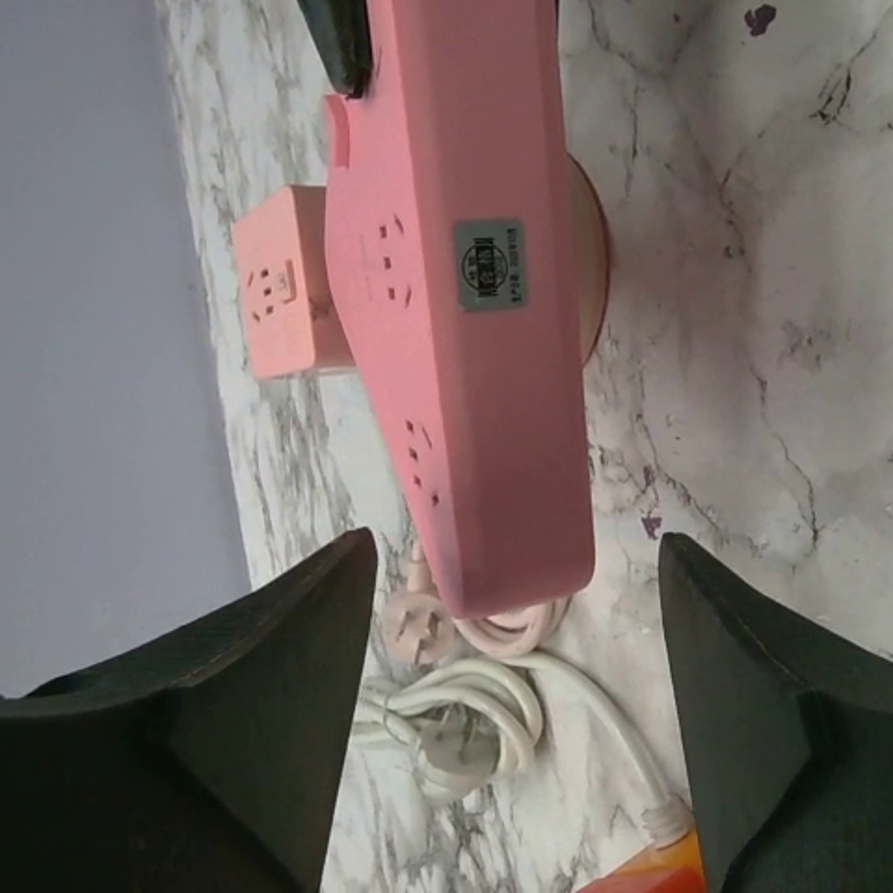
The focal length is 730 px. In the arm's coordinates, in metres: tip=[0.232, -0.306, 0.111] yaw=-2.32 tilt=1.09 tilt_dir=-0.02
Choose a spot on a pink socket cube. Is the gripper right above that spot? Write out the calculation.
Pink socket cube: at (289, 315)
Where the gripper would land: (516, 547)
Error right in the image ≈ -0.130 m
Error up in the image ≈ 0.051 m
Image right, in the arm's axes = (cos(yaw), sin(yaw)) = (cos(-2.32), sin(-2.32)) = (-0.681, -0.732)
Image up, in the arm's axes = (-sin(yaw), cos(yaw)) = (0.732, -0.681)
Move = error right × image right + error up × image up = -0.130 × (-0.681, -0.732) + 0.051 × (0.732, -0.681) = (0.126, 0.060) m
New position = tip + move = (0.232, -0.306) + (0.126, 0.060) = (0.358, -0.246) m
Distance to move = √(0.126² + 0.060²) = 0.140 m
Lined up (within 0.02 m)? 0.140 ≥ 0.02, so no
